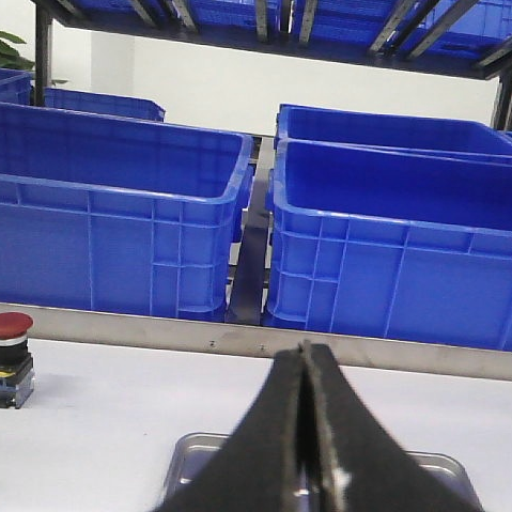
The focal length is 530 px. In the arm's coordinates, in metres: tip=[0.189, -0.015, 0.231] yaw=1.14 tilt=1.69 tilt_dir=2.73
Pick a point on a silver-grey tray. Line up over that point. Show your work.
Silver-grey tray: pixel (196, 448)
Spot straight below the gripper: below the image
Error right in the image: about -0.072 m
Error up in the image: about 0.274 m
Image right, in the arm's axes = (cos(yaw), sin(yaw)) = (cos(1.14), sin(1.14)) = (0.418, 0.909)
Image up, in the arm's axes = (-sin(yaw), cos(yaw)) = (-0.909, 0.418)
Move = error right * image right + error up * image up = -0.072 * (0.418, 0.909) + 0.274 * (-0.909, 0.418) = (-0.279, 0.049) m
Target = tip + move = (0.189, -0.015) + (-0.279, 0.049) = (-0.090, 0.034) m
Length of the move = sqrt((-0.279)^2 + 0.049^2) = 0.283 m
Lined up before moving (within 0.02 m)? 0.283 >= 0.02, so no
